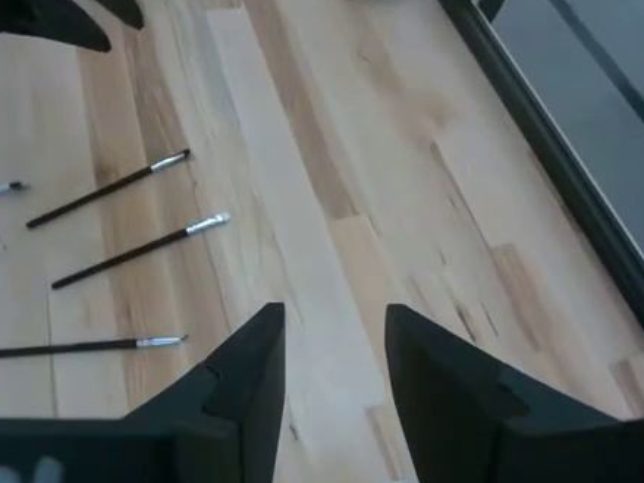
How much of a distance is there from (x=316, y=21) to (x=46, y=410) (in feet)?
1.43

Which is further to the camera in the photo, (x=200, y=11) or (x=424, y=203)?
(x=200, y=11)

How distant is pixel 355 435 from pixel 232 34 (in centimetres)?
38.6

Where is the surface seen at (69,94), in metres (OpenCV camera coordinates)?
(-0.223, -0.130, 0.404)

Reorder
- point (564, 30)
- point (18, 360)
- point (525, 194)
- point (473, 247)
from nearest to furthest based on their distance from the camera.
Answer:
point (18, 360) < point (473, 247) < point (525, 194) < point (564, 30)

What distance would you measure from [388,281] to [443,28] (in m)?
0.32

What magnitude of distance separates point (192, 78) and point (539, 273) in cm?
35.2

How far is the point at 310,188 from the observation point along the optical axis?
404 millimetres

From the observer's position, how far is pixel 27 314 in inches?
12.44

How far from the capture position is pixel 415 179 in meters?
0.43

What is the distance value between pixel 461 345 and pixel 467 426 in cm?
1.8

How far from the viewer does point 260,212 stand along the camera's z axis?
38.5cm

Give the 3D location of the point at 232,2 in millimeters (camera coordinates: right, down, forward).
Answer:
(-95, -252, 491)

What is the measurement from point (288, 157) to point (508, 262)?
20.6 centimetres

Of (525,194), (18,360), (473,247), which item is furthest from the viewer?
(525,194)

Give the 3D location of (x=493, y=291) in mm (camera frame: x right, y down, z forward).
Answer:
(137, 40, 392)

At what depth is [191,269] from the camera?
0.35m

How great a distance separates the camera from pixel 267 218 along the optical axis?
1.262 feet

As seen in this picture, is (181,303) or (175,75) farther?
(175,75)

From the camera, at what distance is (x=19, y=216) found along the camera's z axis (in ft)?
1.14

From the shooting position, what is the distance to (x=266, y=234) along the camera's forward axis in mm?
378

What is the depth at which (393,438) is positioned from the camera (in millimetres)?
327

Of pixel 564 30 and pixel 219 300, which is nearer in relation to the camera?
pixel 219 300
